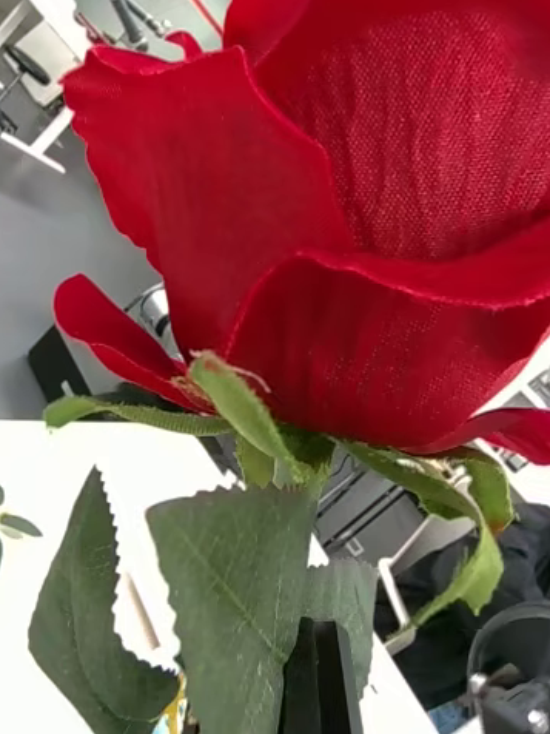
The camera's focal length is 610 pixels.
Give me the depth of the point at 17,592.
About 1.8 feet.

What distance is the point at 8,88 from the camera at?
14.3 feet from the camera.

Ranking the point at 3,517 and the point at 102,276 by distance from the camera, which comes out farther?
The point at 102,276 sits farther back.

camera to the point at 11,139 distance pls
Maybe 13.2 feet.

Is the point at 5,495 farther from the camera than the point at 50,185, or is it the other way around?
The point at 50,185 sits farther back.

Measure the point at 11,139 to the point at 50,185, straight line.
Just about 1.3 feet.

